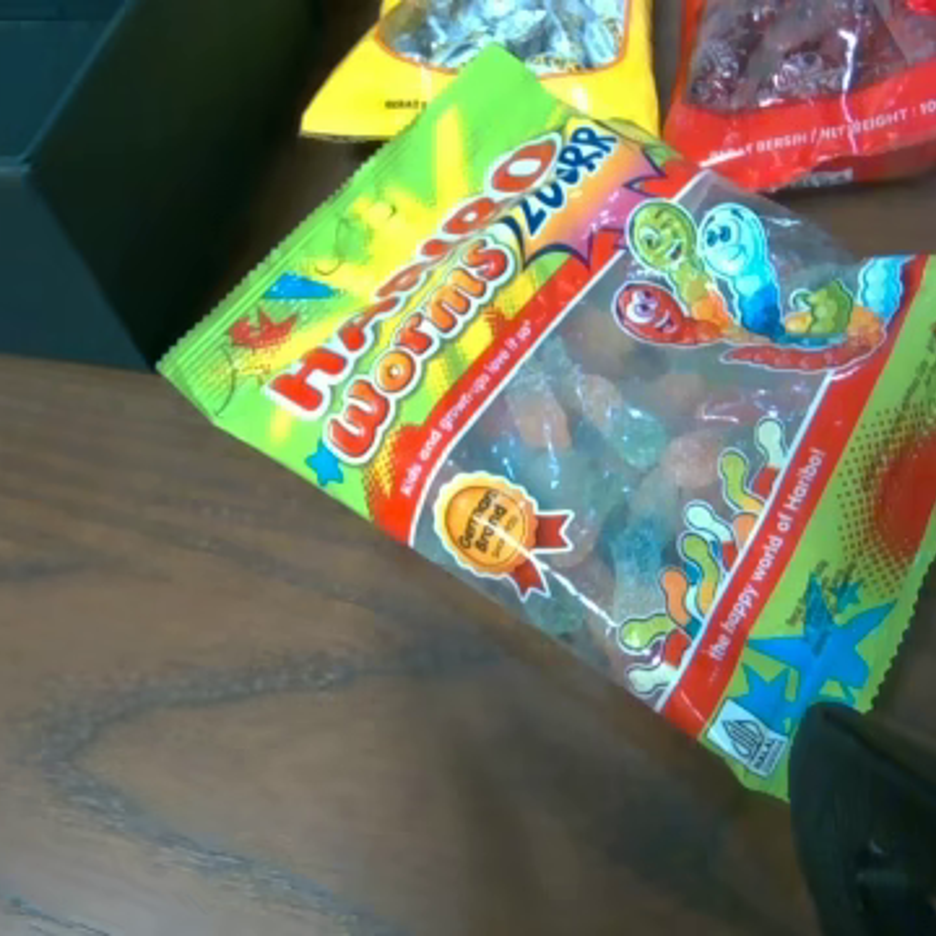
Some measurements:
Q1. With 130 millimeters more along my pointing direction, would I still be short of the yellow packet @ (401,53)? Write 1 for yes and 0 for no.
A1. 1

